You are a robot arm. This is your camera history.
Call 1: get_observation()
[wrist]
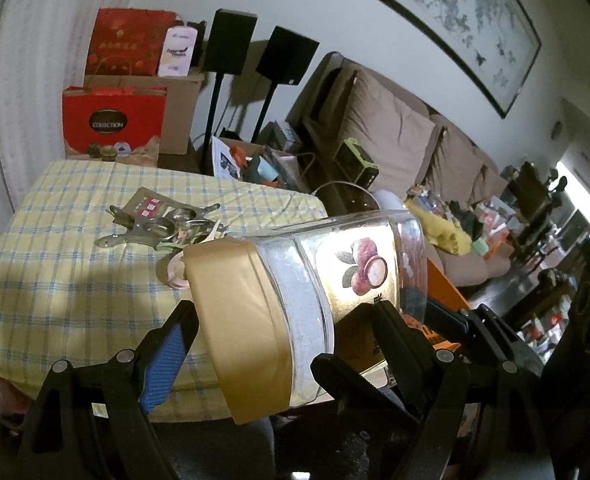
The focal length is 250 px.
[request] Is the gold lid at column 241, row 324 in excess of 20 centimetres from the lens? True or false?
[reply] false
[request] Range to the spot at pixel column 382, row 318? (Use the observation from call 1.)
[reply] 10.2 centimetres
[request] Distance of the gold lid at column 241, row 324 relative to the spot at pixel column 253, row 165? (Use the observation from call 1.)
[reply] 77.8 centimetres
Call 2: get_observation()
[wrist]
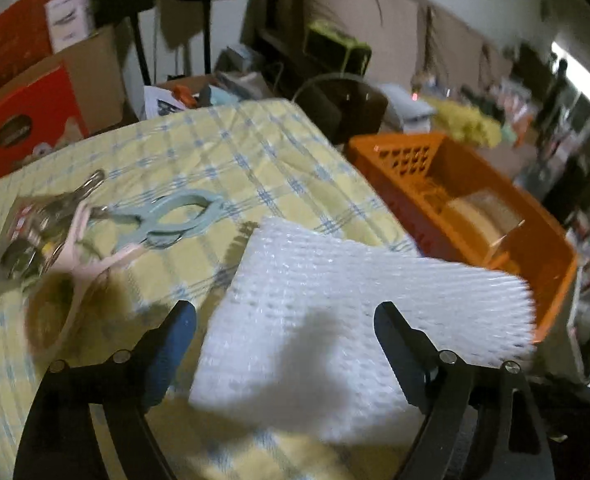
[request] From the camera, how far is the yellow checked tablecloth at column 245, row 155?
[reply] 22.0 centimetres
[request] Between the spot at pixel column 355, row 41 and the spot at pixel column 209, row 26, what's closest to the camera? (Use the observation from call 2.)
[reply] the spot at pixel column 355, row 41
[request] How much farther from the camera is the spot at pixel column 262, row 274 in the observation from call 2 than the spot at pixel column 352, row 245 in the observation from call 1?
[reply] 3.4 centimetres
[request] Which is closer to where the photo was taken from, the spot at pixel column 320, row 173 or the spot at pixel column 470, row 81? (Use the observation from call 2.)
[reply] the spot at pixel column 320, row 173
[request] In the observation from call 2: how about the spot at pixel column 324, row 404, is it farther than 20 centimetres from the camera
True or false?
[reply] false
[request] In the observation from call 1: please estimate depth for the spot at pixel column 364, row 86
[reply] 89.2 centimetres
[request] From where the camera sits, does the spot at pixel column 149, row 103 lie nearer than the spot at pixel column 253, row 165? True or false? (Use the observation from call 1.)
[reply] true
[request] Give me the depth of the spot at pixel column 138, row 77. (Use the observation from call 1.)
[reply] 49.5 centimetres
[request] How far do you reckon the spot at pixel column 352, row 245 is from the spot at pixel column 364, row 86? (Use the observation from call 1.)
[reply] 104.3 centimetres
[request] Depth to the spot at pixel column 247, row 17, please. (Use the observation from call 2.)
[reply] 69.5 centimetres
